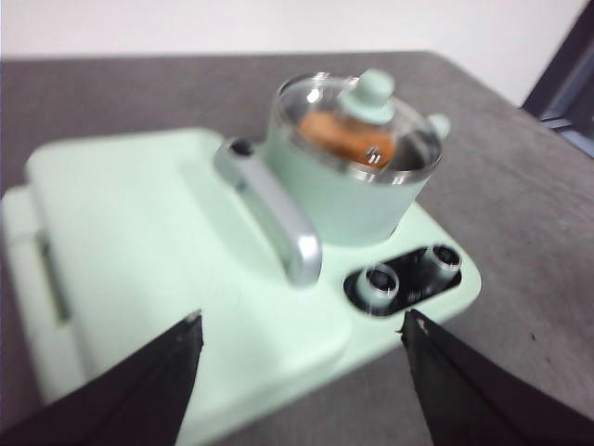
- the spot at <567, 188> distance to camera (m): 0.71
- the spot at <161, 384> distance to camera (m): 0.09
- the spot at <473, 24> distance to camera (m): 1.05
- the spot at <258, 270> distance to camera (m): 0.30
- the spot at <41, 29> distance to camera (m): 0.56
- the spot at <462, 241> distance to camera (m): 0.54
